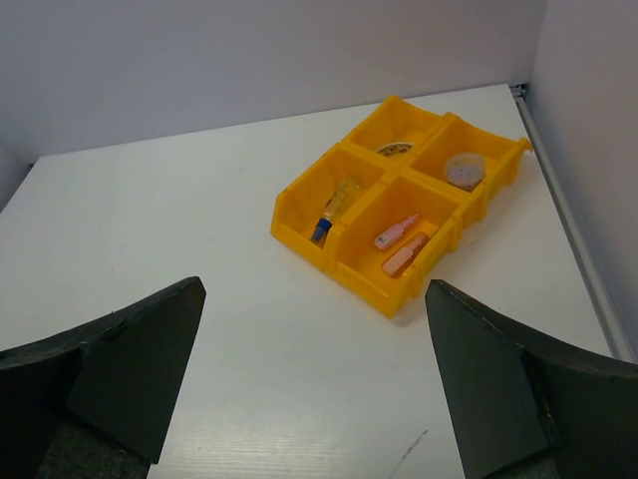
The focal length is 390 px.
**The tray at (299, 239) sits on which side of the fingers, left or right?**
left

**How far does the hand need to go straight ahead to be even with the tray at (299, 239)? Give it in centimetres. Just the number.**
28.6

